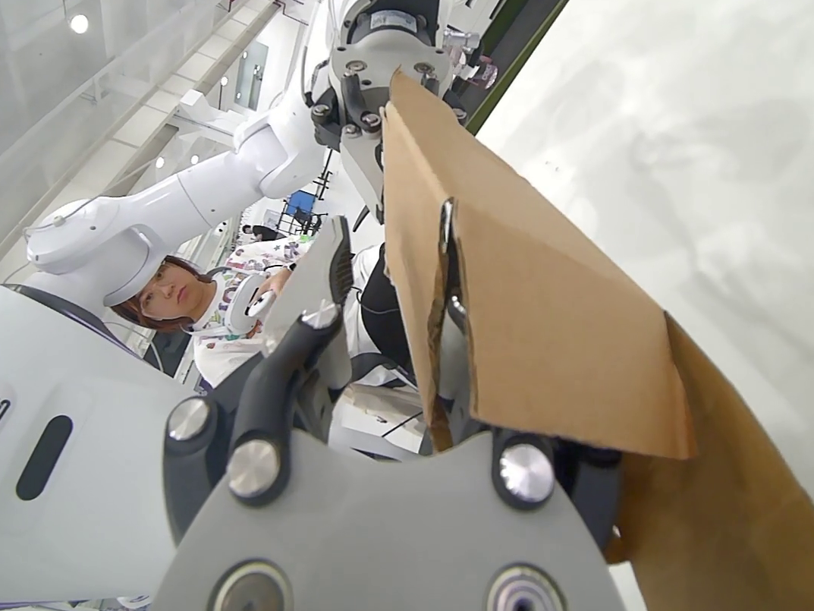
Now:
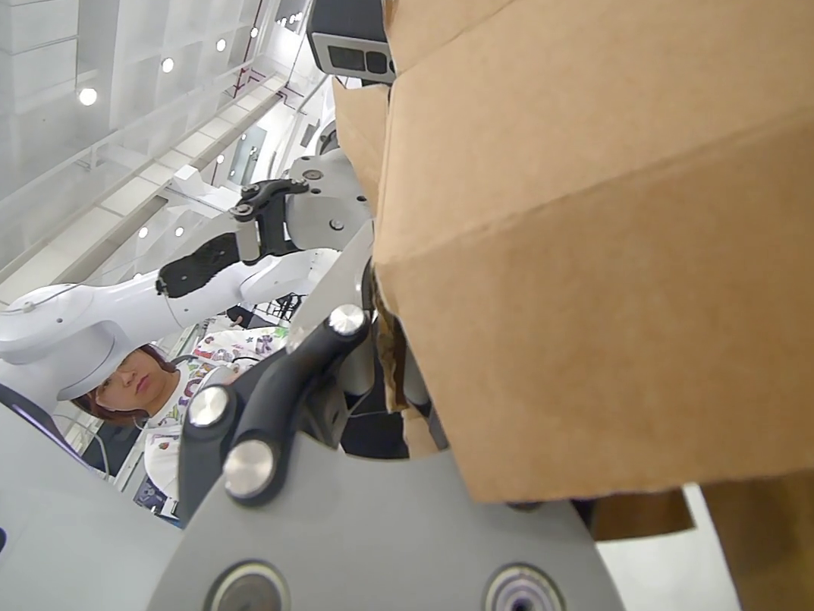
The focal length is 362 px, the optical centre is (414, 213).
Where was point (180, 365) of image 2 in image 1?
[215, 276]
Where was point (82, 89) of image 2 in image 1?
[72, 17]
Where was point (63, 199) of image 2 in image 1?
[76, 134]
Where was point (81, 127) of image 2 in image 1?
[79, 58]
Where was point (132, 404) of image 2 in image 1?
[176, 313]
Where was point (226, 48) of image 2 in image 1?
out of view
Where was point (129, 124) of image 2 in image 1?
[126, 50]
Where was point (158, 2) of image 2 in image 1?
out of view
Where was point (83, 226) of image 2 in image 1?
[100, 160]
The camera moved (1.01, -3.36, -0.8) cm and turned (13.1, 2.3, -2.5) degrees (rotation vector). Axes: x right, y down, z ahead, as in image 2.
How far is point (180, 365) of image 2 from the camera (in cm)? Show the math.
Match in image 1: (215, 276)
Lens distortion: too large to triangulate
Depth by eye ≈ 87.4 cm
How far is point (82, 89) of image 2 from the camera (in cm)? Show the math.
Match in image 1: (72, 17)
Lens distortion: too large to triangulate
Depth by eye ≈ 384.1 cm
